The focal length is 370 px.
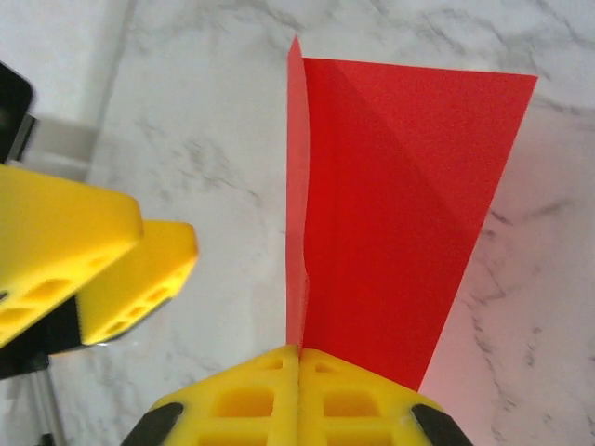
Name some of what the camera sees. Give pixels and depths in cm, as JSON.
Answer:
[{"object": "paper", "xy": [400, 195], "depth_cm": 12.9}]

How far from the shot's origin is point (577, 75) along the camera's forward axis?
0.397 feet

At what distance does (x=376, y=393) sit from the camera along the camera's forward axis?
6.8 centimetres

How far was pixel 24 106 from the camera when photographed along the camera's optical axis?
0.532ft

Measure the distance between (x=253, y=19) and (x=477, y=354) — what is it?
0.867 ft

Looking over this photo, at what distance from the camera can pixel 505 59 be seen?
138mm

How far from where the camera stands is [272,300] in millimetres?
209

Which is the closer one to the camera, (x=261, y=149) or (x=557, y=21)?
(x=557, y=21)

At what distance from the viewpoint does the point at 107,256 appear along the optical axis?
3.98 inches

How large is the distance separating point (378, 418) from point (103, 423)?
0.392 m

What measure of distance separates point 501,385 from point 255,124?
0.661 ft

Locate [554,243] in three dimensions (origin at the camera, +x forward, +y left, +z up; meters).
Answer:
(0.118, -0.084, -0.006)

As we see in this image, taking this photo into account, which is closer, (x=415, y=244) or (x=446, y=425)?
(x=446, y=425)

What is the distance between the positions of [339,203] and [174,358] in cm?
21.2

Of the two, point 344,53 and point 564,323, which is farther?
point 344,53

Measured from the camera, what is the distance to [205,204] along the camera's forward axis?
279 millimetres

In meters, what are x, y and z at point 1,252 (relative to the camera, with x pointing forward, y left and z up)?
(0.084, 0.068, -0.006)

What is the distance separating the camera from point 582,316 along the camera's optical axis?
11.0 cm
